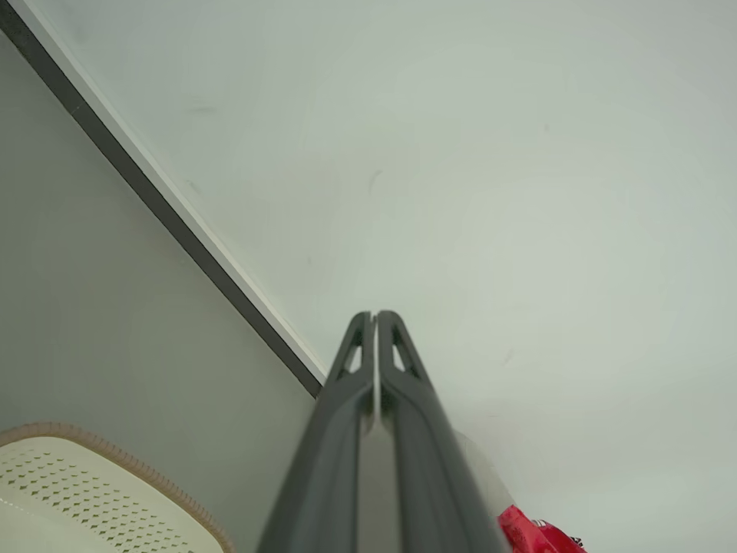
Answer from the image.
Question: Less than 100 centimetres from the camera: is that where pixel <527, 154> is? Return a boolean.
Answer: true

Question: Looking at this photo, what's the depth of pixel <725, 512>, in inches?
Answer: approximately 35.2 inches

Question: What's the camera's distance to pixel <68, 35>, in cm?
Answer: approximately 51.1 centimetres

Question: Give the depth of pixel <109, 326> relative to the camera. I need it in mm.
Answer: approximately 510 millimetres

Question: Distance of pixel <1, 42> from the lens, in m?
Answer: approximately 0.500 metres

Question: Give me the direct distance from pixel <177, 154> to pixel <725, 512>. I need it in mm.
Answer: approximately 1498 millimetres

